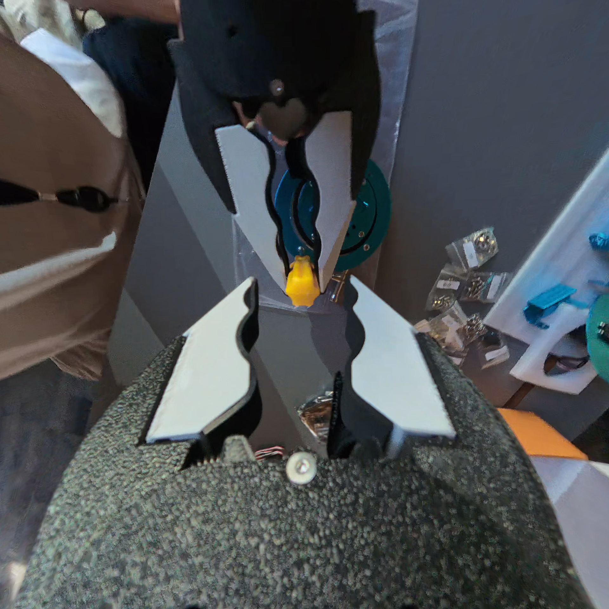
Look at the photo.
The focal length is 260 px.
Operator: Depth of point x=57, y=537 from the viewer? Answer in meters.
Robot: 0.046
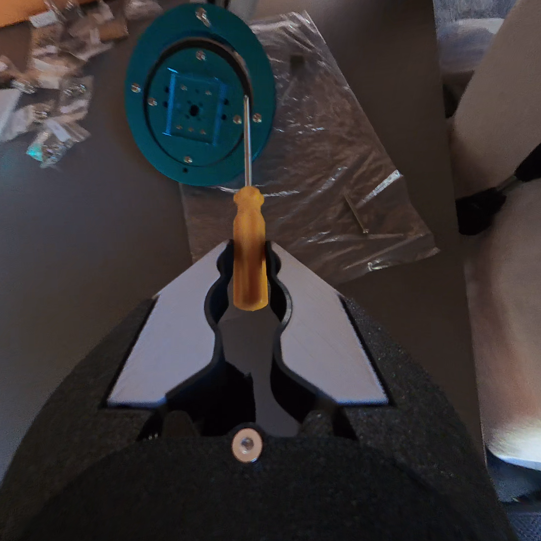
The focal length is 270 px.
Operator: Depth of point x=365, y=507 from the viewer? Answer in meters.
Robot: 0.045
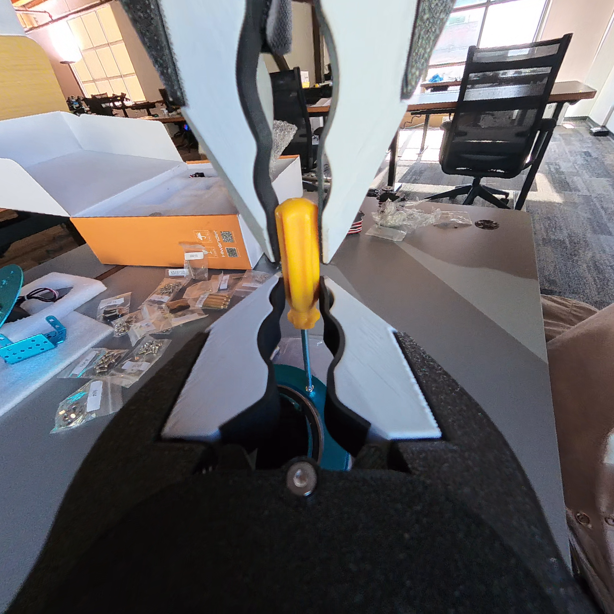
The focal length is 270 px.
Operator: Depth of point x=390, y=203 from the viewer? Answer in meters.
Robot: 0.449
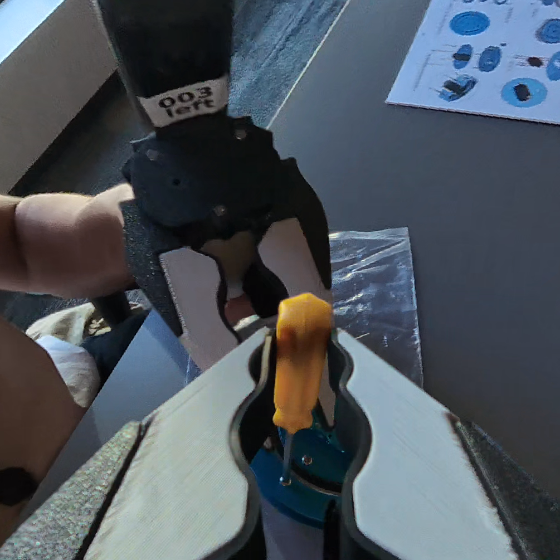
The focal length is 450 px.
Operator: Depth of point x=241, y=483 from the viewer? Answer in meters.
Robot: 0.074
